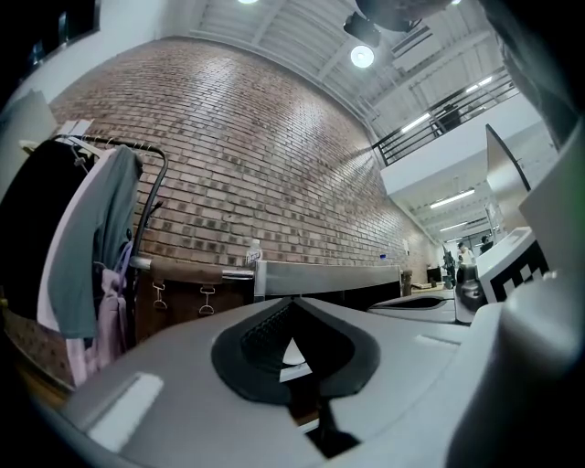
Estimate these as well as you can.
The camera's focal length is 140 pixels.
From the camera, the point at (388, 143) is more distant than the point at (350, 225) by 1.480 m.
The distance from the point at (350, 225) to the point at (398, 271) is 0.797 m.
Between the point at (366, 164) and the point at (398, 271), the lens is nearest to the point at (398, 271).
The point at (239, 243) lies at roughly 0.739 m from the camera.
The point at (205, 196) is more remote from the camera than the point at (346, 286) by 0.292 m.
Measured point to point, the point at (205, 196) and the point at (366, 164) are 2.564 m apart.
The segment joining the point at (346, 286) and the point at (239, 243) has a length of 0.586 m.
